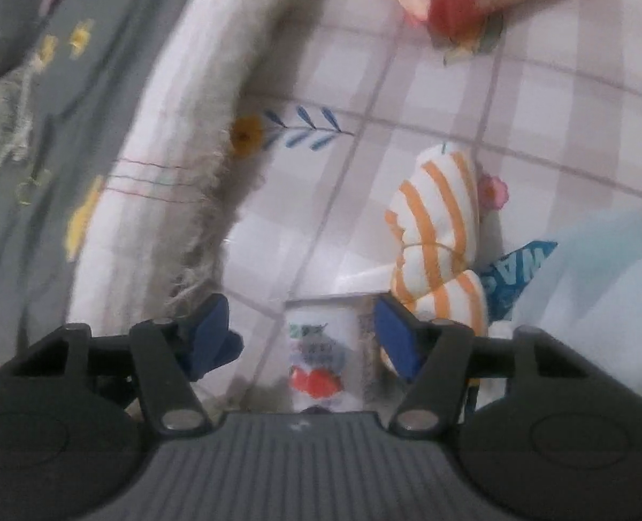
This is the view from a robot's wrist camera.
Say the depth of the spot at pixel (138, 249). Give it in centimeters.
24.0 centimeters

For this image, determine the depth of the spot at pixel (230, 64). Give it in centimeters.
24.3 centimeters

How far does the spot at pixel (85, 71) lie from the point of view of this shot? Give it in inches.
14.3 inches

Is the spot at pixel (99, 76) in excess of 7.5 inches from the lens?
yes

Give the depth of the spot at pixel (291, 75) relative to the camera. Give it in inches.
11.1 inches

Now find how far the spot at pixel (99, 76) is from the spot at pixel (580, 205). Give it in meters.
0.447 meters

